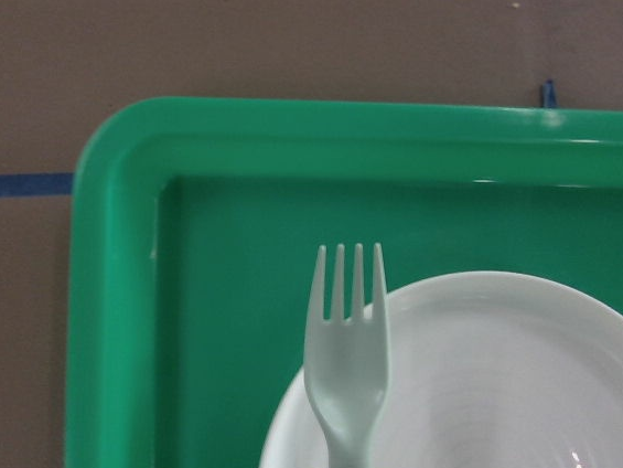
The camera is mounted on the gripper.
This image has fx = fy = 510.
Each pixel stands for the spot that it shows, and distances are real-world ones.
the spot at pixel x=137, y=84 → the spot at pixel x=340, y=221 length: 112 millimeters
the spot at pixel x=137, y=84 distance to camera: 235 millimeters
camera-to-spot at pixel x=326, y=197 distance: 227 millimeters
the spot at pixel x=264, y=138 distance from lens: 201 millimeters
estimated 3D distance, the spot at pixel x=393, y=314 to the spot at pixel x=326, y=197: 58 millimeters
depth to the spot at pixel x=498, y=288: 212 millimeters
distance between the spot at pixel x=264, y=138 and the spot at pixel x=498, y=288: 114 millimeters
